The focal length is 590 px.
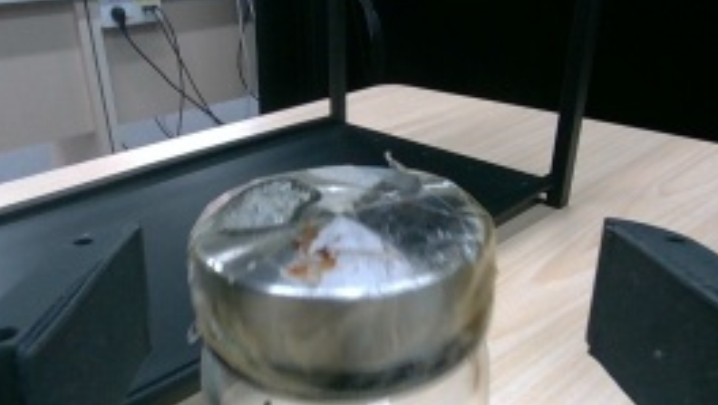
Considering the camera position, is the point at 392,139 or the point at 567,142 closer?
the point at 567,142

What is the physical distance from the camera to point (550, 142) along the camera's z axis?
0.53 meters

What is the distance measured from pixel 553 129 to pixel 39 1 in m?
1.23

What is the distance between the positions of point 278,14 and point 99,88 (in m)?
0.49

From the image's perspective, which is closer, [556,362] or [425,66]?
[556,362]

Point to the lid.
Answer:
[341,251]

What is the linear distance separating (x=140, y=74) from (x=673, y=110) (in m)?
1.22

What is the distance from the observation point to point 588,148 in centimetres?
50.9

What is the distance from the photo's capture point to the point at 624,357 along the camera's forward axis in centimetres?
9.7

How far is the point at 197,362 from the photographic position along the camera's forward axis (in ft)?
0.77

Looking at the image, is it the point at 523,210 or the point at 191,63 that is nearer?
the point at 523,210

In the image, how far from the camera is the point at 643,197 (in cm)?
41.3

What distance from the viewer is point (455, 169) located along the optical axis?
43.4 cm

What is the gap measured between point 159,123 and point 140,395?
152.2 cm

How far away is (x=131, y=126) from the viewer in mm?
1565

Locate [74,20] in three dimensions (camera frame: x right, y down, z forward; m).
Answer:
(-0.679, -0.435, 1.374)

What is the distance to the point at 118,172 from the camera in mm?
420

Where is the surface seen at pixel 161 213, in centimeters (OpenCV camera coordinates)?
(-12.7, 0.7, 37.2)
